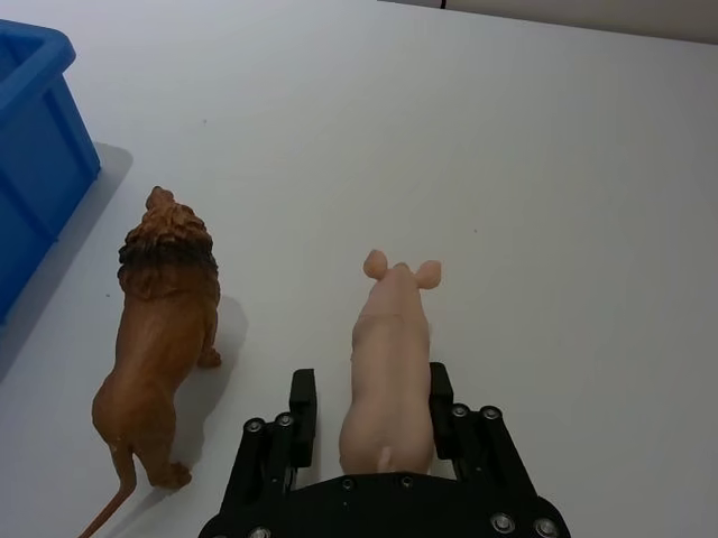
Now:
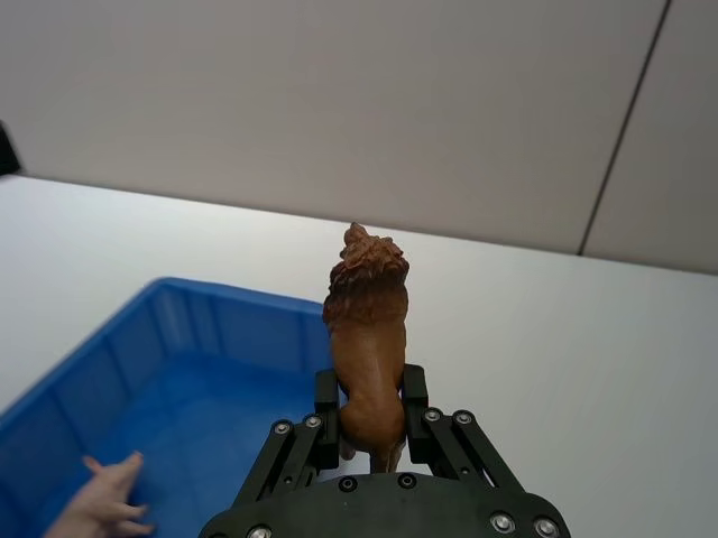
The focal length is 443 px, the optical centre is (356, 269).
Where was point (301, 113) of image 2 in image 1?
out of view
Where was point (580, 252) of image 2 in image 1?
[443, 7]
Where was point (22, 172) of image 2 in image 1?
out of view
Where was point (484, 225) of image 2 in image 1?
out of view
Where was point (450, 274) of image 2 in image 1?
[270, 28]
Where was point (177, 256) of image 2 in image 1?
out of view
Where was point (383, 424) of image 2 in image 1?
moved
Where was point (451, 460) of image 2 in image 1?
on the gripper
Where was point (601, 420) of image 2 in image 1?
[429, 180]
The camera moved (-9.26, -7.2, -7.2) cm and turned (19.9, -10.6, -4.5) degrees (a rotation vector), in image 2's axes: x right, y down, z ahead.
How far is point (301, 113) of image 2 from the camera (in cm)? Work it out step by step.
In image 1: out of view, so can't triangulate
Depth by eye ≈ 53.5 cm
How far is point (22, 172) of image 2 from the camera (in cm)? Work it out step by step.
In image 1: out of view, so can't triangulate
Depth by eye ≈ 70.2 cm
